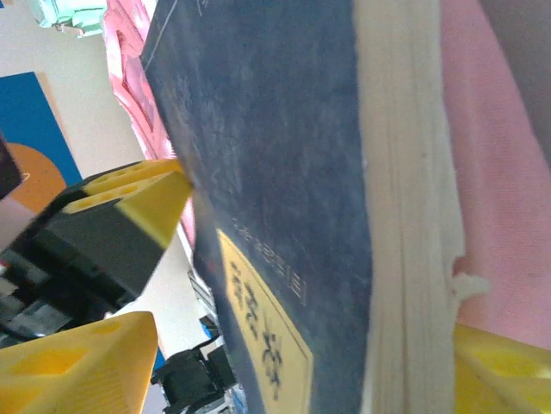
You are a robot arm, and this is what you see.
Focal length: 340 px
The camera is separated from pixel (x=125, y=261) by 17.8 cm.
The z-distance from the camera to pixel (x=104, y=269) is 17.7 cm.
The range from the camera to pixel (x=59, y=197) is 19.8 cm.
Of pixel (x=199, y=305) and pixel (x=202, y=365), the shallower in depth is pixel (x=202, y=365).
The range from the camera to pixel (x=180, y=240) is 79.4 cm.
A string stretched from pixel (x=180, y=240) to pixel (x=202, y=365) would measure 35.3 cm.
